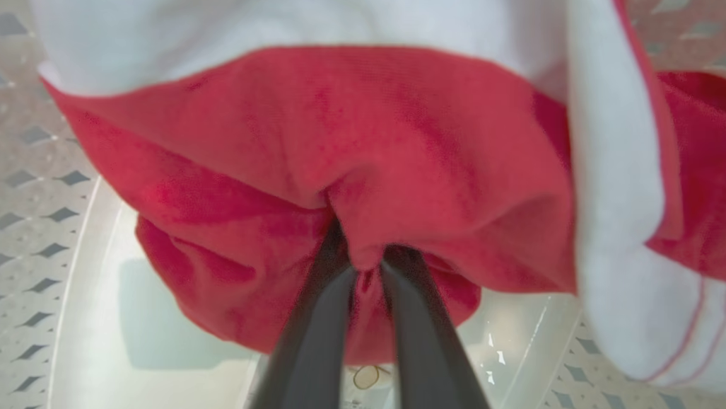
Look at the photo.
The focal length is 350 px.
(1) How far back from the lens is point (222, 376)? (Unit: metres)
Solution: roughly 0.154 metres
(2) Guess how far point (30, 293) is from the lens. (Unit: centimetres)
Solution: roughly 9.1 centimetres
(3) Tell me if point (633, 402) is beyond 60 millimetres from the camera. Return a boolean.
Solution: true
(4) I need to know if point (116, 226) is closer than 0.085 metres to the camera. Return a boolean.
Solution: false
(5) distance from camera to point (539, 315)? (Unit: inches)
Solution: roughly 6.6 inches
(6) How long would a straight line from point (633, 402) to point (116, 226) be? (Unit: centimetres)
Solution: roughly 19.5 centimetres
